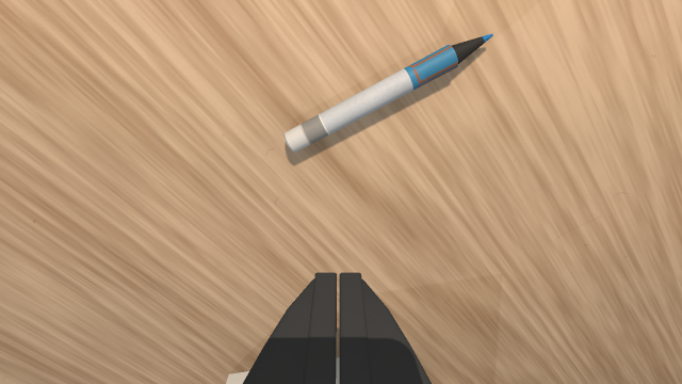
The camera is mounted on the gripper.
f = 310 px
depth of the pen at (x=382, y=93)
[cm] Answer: I'd say 13.9 cm.
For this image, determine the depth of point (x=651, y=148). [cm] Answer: Somewhere near 16.8 cm.
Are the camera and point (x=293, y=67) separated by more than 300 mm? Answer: no
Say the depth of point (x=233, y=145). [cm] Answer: The depth is 15.5 cm.
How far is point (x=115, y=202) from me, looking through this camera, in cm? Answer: Depth: 16.4 cm.
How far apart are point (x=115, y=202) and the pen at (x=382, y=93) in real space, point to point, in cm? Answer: About 14.8 cm.
